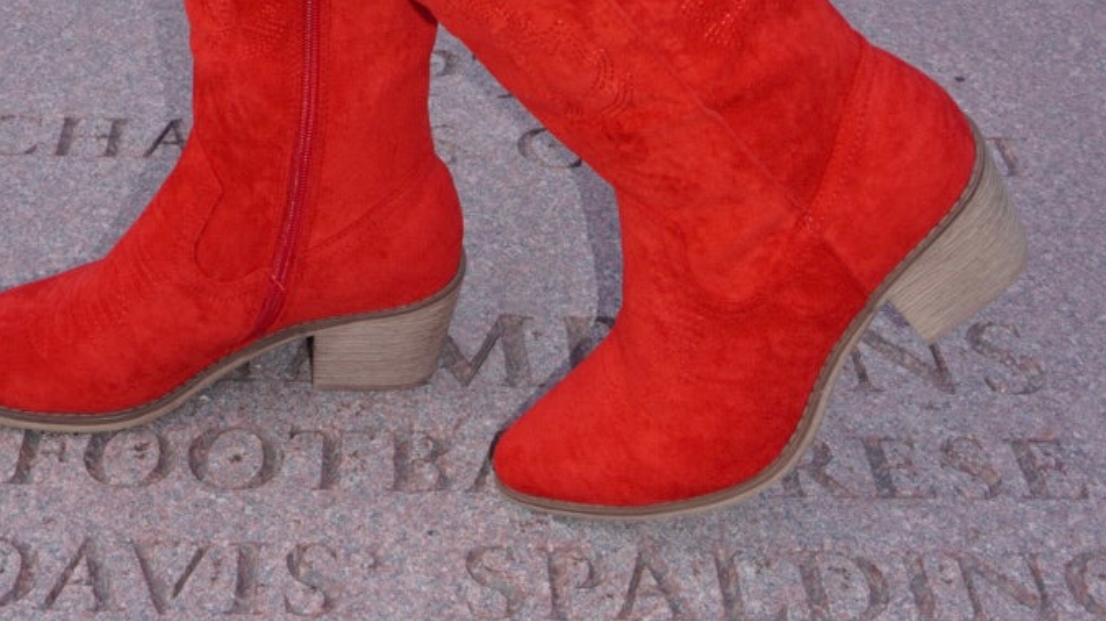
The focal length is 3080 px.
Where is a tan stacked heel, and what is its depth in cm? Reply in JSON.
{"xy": [962, 259], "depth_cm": 130.6}
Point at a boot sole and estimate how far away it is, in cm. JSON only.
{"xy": [335, 364], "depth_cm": 144.6}
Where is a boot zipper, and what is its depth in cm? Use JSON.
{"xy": [305, 115], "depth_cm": 132.7}
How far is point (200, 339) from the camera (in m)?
1.40
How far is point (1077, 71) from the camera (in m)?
1.78
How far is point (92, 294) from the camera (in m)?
1.40
